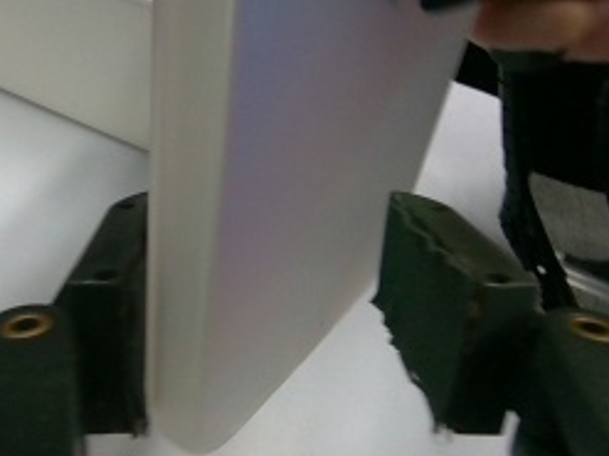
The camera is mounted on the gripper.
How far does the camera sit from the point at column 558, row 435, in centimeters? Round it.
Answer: 7 centimeters
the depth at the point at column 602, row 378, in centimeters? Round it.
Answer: 7 centimeters
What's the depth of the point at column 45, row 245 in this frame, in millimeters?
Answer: 239 millimeters
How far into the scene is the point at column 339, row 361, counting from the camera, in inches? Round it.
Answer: 10 inches
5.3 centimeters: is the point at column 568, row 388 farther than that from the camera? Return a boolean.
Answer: True
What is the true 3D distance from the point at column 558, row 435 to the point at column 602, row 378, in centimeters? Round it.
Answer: 1 centimeter
